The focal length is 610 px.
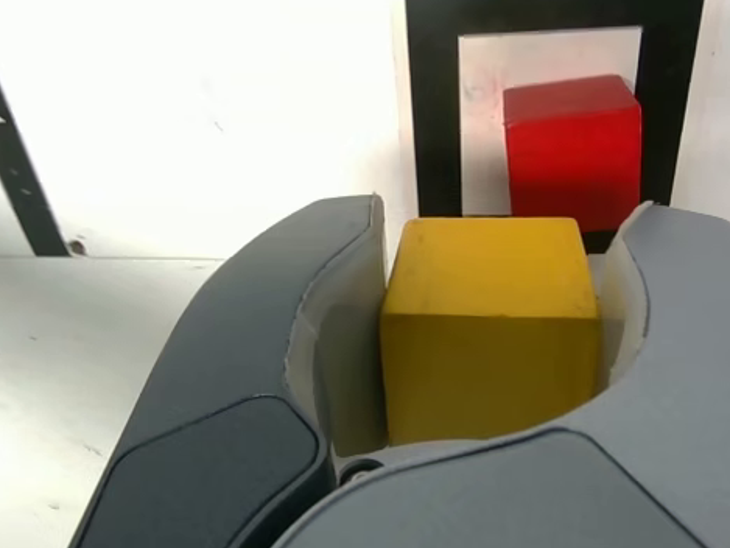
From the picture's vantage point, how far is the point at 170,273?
0.291 meters

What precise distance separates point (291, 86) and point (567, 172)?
10.9 centimetres

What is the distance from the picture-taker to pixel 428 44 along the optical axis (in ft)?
0.700

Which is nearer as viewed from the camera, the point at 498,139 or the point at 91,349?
the point at 498,139

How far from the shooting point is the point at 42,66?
244mm

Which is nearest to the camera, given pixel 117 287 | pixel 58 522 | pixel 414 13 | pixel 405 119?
pixel 414 13

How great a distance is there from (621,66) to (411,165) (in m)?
0.084

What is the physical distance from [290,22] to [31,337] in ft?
0.745

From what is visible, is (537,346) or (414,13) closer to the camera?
(537,346)

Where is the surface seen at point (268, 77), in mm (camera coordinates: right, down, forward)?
(-37, -75, 230)

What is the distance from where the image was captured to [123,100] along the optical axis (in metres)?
0.246

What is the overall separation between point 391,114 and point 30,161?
0.163m

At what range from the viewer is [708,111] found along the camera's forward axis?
0.208 metres

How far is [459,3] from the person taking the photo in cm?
20.4

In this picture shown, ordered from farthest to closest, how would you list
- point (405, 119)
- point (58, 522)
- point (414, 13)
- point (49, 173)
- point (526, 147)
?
point (58, 522) > point (49, 173) > point (405, 119) > point (414, 13) > point (526, 147)

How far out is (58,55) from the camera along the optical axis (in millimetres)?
240

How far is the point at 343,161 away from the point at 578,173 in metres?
0.095

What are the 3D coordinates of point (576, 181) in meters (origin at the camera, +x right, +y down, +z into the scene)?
(0.066, -0.029, 0.188)

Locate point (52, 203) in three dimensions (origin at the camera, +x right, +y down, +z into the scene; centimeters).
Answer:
(-14.3, -3.3, 28.0)

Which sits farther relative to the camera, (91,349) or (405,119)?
(91,349)

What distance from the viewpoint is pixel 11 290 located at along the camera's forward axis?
1.034ft

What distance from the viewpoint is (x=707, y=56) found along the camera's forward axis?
19.9 centimetres
